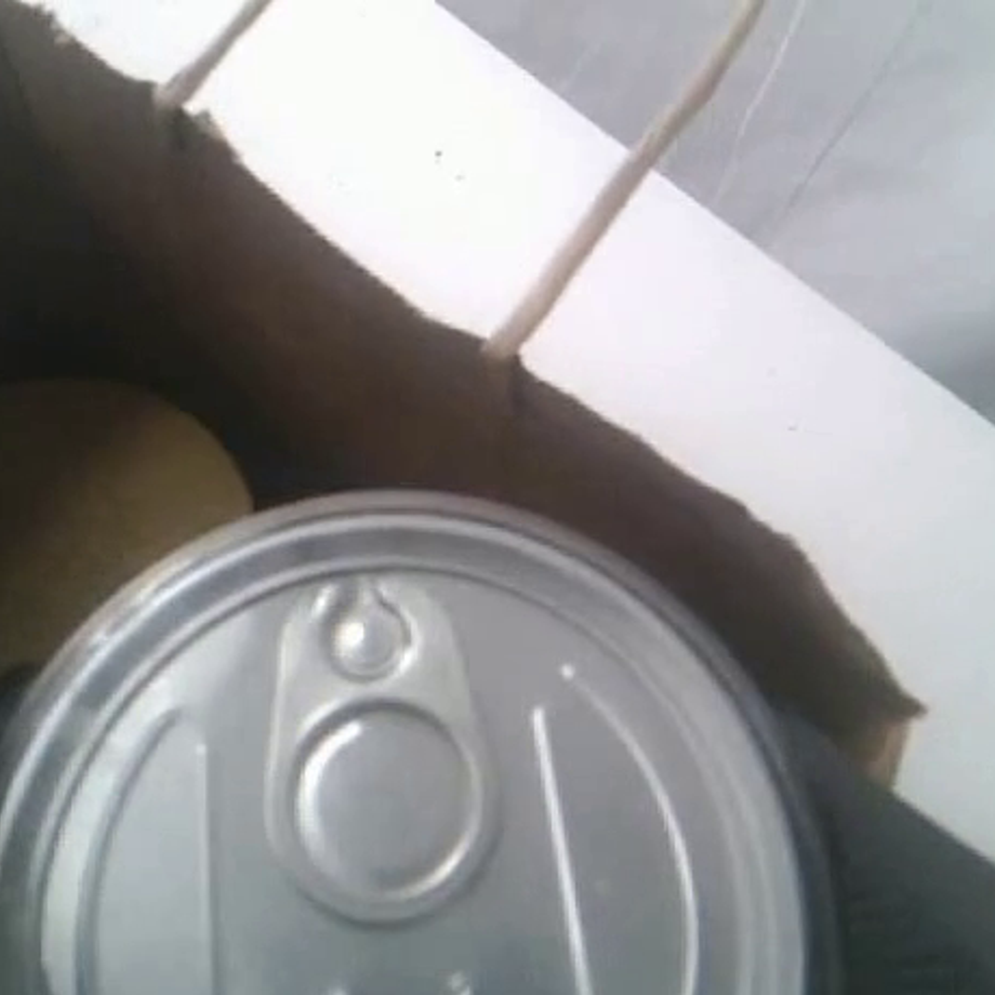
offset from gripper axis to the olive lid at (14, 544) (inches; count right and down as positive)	[-3, 1]
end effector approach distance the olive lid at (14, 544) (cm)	11
